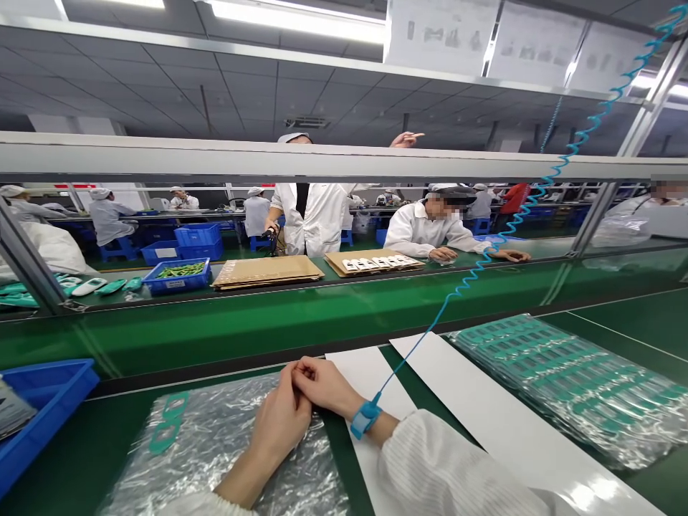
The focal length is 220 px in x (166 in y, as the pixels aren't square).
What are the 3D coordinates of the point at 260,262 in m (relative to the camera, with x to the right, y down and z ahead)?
(-0.380, 0.026, 0.985)

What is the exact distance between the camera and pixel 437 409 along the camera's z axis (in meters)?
0.361

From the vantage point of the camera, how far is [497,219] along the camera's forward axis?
19.205 feet

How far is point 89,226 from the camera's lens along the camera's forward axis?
3.822m

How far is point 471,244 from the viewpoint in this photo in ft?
4.165

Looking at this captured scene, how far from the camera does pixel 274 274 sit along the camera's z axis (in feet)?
2.862

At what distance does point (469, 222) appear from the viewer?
4.967m

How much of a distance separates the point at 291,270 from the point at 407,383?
2.132 feet

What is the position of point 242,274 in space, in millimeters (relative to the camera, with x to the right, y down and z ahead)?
(-393, 86, 842)

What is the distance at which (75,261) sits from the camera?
928mm

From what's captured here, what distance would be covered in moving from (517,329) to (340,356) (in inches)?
18.77

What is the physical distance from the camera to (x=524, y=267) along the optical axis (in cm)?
119.2

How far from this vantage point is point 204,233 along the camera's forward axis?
3026 mm

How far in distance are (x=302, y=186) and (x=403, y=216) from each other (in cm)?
62.4

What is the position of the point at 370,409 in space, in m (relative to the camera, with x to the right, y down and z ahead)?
(0.034, 0.263, 0.299)
